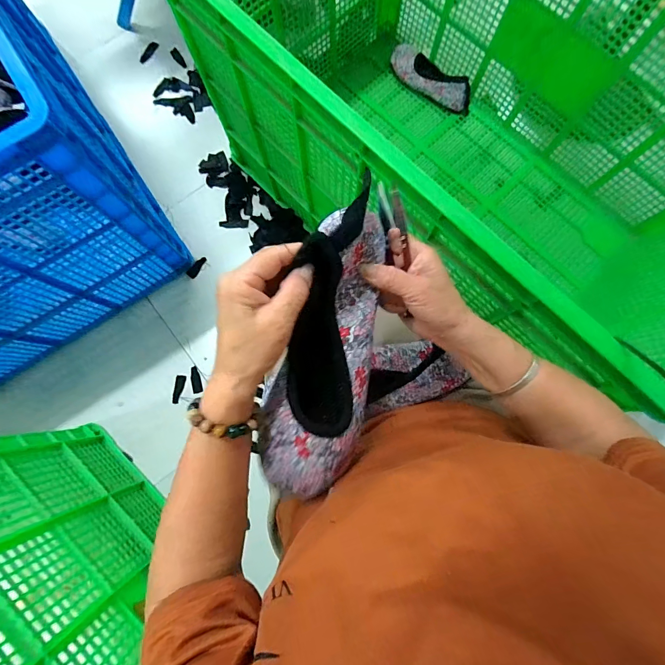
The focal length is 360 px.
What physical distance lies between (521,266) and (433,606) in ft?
1.198

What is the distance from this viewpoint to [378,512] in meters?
0.256

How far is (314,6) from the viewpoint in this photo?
3.118ft

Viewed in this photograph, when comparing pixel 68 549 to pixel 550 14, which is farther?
pixel 550 14

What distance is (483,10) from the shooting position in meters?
0.915

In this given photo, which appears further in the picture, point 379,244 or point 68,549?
point 68,549

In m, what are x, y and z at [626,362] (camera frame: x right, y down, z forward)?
(0.328, 0.033, 0.398)

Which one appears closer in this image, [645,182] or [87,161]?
[87,161]

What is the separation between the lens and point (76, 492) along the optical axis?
2.246 ft

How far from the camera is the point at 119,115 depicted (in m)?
1.116

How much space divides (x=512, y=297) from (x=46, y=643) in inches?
29.74

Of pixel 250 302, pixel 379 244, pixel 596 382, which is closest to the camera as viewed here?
pixel 250 302

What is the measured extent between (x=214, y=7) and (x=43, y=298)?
25.40 inches

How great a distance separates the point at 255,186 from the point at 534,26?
2.604 ft

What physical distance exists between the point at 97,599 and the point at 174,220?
870 mm

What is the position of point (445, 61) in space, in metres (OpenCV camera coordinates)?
(0.339, -0.814, 1.072)

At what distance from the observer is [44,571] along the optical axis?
529 millimetres

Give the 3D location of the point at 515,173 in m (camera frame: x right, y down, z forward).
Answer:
(0.542, -0.471, 1.059)

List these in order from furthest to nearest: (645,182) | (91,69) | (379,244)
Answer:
(91,69) → (645,182) → (379,244)

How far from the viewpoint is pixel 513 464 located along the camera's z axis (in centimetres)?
26.1

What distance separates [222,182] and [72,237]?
480mm

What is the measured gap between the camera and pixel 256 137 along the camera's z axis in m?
0.773

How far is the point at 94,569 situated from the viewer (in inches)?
23.32
